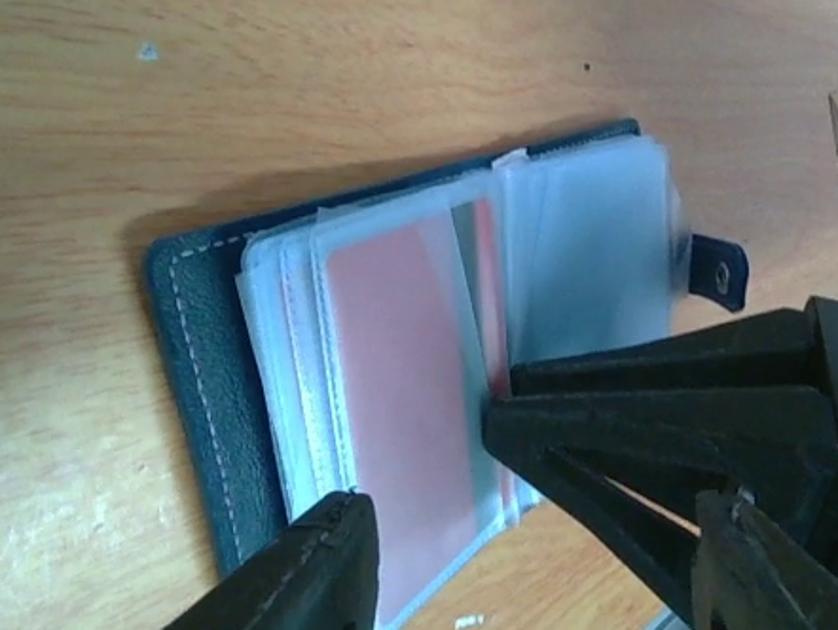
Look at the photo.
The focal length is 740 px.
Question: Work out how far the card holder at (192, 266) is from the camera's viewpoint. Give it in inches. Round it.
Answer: 5 inches.

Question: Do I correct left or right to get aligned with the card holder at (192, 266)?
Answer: Left.

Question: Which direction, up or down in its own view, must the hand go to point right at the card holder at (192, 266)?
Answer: Up.

